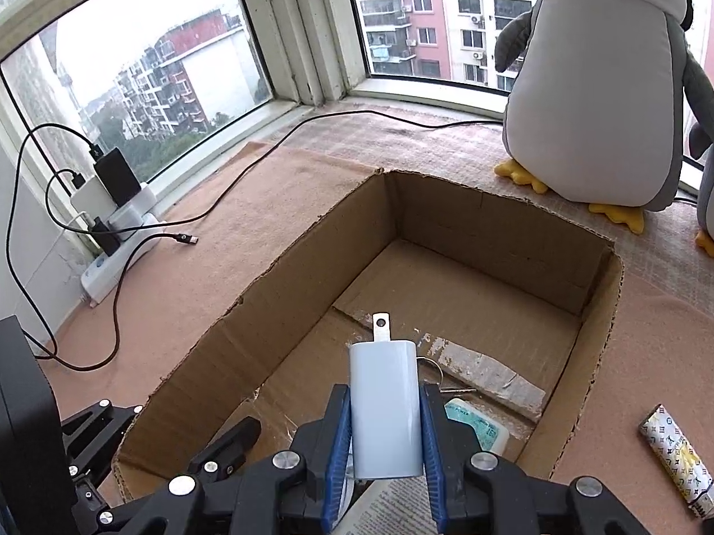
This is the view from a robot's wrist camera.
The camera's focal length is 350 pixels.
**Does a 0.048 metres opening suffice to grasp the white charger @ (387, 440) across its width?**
yep

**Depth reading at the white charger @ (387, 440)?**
0.100 metres

